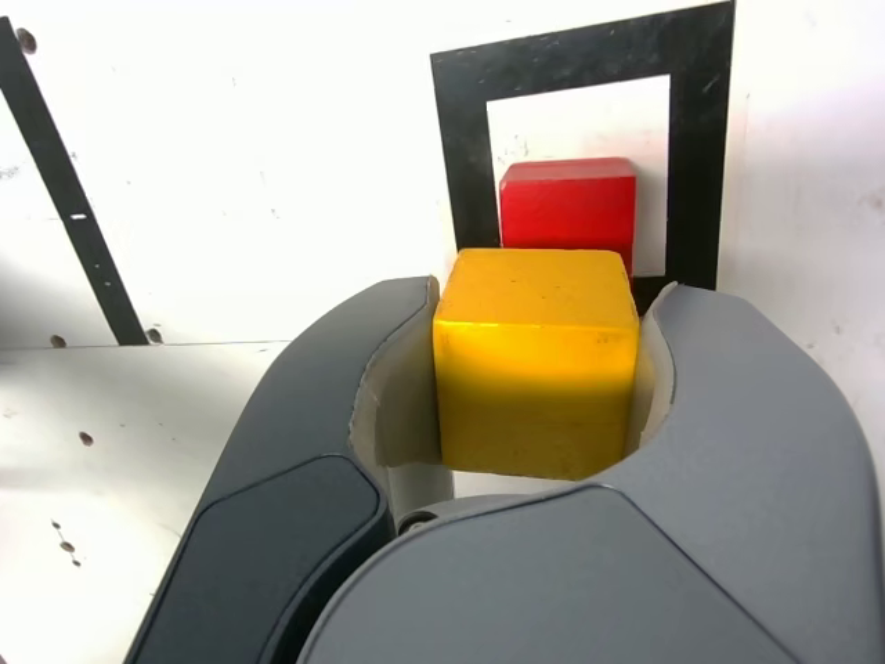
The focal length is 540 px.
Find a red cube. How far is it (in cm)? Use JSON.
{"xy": [575, 204], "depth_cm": 15.9}
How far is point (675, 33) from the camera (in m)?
0.17
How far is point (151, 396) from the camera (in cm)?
29.4
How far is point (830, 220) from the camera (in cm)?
18.5
